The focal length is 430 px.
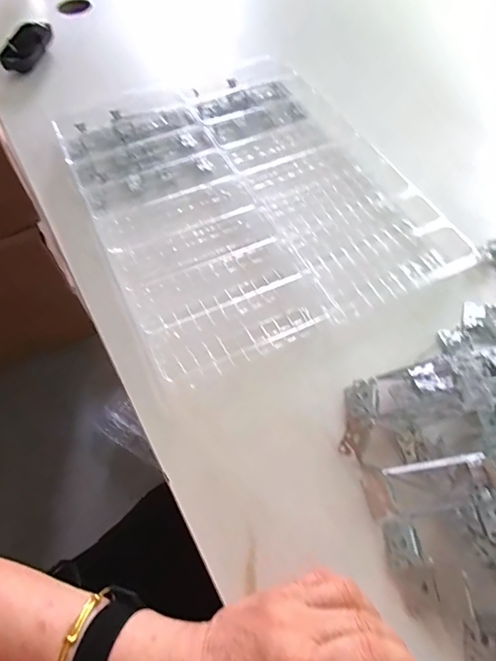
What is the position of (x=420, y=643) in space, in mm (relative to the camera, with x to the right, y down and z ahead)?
(116, 210, 292)

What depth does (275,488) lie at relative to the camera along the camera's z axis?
0.354 metres

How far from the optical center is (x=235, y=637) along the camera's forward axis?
258mm

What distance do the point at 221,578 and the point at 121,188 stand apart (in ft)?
1.328

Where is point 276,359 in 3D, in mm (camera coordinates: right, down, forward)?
(26, 27, 402)

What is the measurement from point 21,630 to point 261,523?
17.1 cm

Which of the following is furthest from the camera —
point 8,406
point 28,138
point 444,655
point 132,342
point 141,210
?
point 8,406

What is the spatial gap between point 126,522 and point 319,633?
0.338 meters

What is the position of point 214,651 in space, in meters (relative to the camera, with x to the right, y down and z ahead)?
(-0.020, 0.191, 0.259)

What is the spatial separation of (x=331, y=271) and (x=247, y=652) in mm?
326

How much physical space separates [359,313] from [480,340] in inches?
4.30

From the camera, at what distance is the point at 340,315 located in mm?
423

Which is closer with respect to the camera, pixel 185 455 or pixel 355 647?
pixel 355 647

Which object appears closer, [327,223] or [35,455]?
[327,223]

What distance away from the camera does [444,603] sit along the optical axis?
295mm

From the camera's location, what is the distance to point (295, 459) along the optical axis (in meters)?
0.362

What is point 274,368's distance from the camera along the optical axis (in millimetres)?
397

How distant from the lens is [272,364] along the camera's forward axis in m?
0.399

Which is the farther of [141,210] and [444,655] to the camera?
[141,210]

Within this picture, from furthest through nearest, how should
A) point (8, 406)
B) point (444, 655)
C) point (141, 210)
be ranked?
point (8, 406) > point (141, 210) > point (444, 655)

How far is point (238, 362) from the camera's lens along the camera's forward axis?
400mm

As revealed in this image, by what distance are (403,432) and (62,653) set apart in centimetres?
27.7

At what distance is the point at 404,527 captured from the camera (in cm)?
32.2
